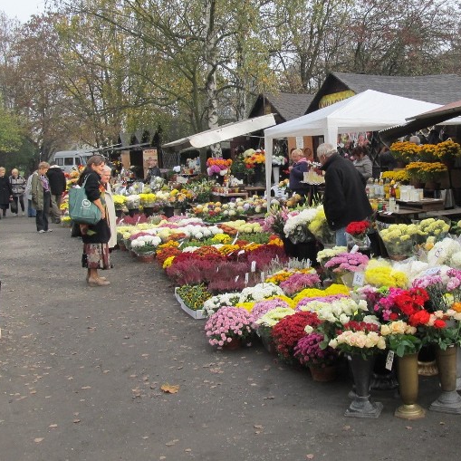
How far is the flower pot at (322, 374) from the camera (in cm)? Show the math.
Endpoints: (309, 371), (336, 371)
Actual size ≈ 22.5 cm
Size in the image = 336 − 309 = 27 px
Focal length ≈ 620 px
Distance from the camera = focal length × actual size ÷ size in the image = 620 × 22.5 ÷ 27 = 516.7 cm
